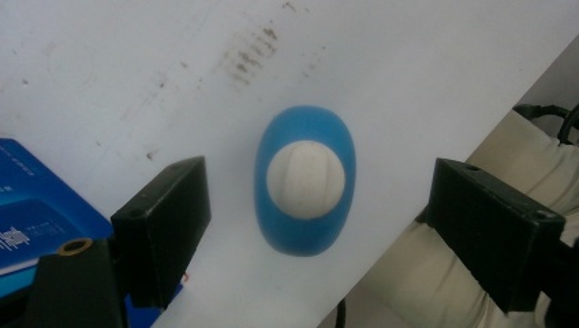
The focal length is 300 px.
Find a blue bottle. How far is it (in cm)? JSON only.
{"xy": [305, 179], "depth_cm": 12.0}
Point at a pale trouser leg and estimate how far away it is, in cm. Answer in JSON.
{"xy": [437, 272], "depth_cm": 41.9}
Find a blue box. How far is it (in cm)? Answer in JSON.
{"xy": [34, 219], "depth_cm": 25.4}
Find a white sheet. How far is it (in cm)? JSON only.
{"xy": [170, 62], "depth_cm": 30.7}
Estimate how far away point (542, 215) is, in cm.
6.6
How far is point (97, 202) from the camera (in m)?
0.32
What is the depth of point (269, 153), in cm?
13.2
